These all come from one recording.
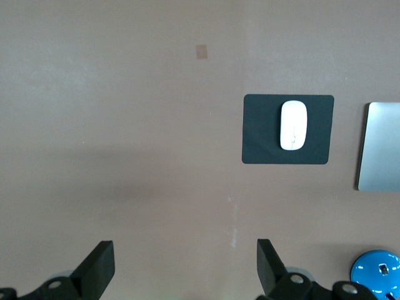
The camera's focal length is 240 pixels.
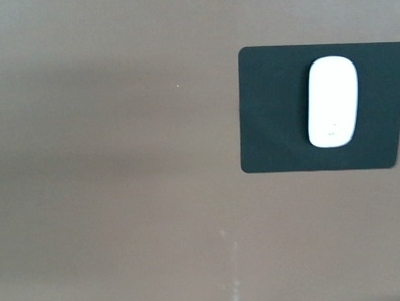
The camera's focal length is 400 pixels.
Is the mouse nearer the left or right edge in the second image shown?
Right

